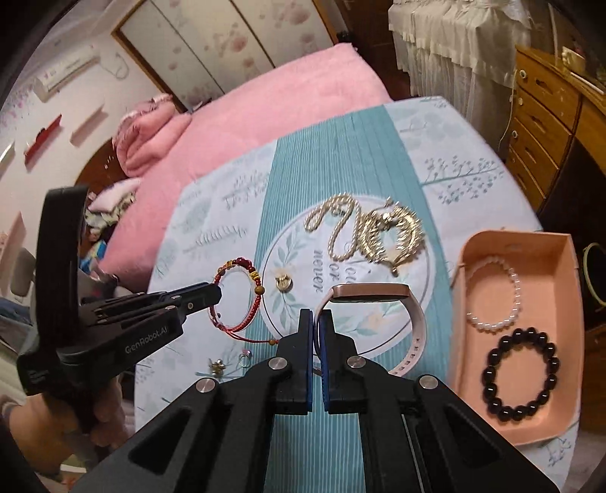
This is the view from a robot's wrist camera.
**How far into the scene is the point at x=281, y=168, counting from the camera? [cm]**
38.3 centimeters from the camera.

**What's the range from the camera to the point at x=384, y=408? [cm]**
Depth: 5.8 centimeters.

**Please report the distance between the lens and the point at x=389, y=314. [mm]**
209 millimeters or so.

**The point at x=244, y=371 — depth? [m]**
0.238 meters.

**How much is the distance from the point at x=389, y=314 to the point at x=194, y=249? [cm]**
I get 34.2 centimeters.

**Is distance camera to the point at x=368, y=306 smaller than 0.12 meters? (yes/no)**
no

